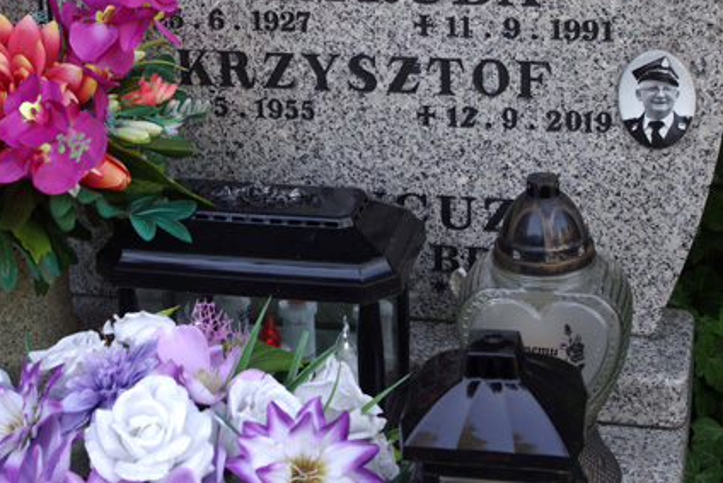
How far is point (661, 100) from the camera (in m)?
1.984
